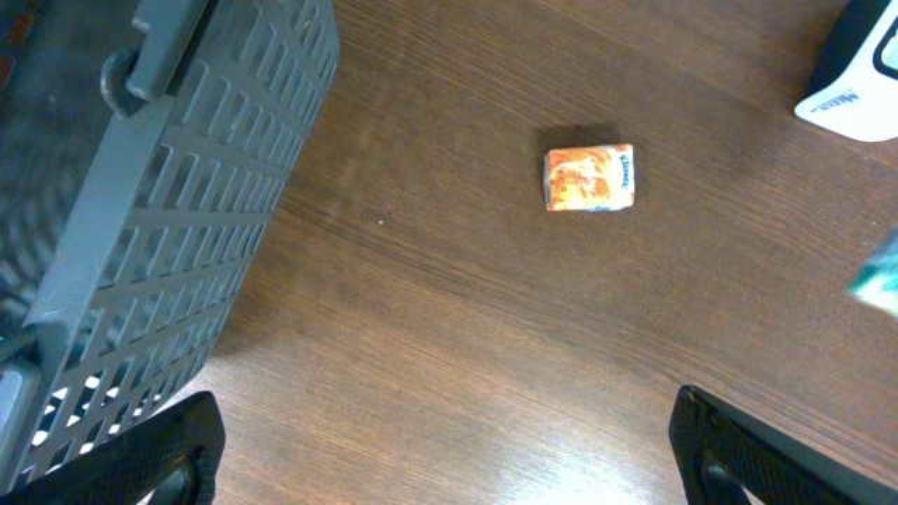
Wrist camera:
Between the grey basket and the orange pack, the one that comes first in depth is the grey basket.
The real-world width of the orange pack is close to 3.1 inches.
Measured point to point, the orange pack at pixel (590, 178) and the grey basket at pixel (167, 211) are 12.5 inches apart.
